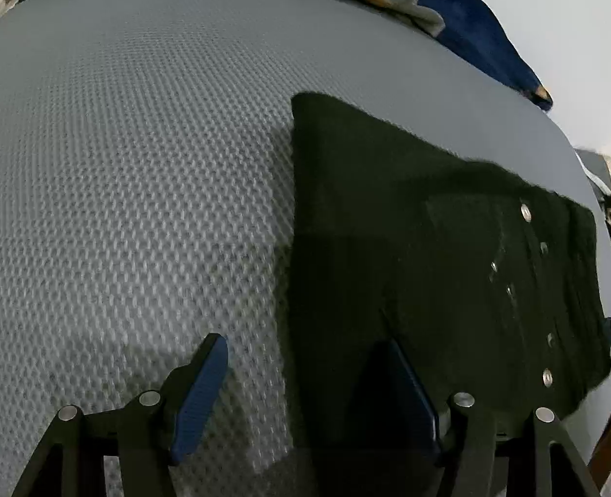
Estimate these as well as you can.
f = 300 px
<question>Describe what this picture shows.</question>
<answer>A dark garment with metal studs lies on a grey textured surface in front of black gripper fingers with blue pads, with some blue fabric at the far edge.</answer>
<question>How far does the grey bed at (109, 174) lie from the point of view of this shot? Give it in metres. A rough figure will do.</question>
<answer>Maybe 0.14 m.</answer>
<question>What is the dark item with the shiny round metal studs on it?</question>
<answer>It is a dark piece of clothing that looks like a pair of pants or shorts.</answer>
